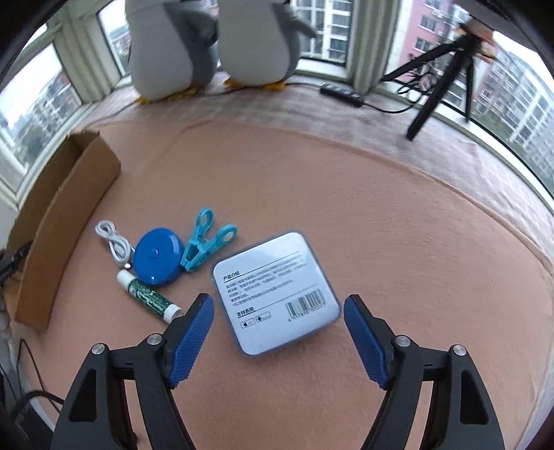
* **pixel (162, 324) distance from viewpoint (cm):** 14.5
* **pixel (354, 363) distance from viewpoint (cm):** 12.9
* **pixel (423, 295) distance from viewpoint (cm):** 14.5
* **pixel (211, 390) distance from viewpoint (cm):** 12.5
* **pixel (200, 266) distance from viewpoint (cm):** 16.3
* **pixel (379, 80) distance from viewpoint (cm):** 25.1
